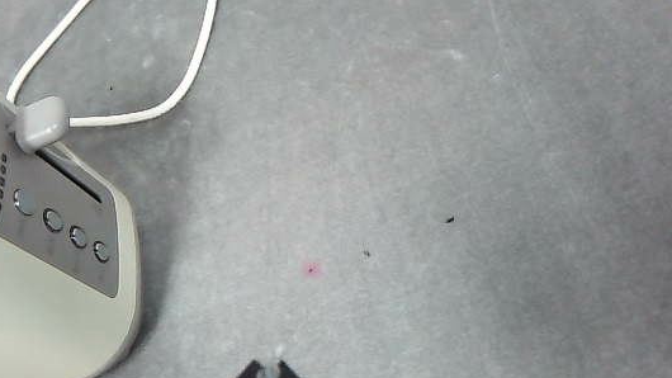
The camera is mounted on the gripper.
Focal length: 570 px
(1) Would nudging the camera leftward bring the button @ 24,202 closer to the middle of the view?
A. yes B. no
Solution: A
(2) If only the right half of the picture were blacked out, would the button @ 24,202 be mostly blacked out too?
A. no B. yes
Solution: A
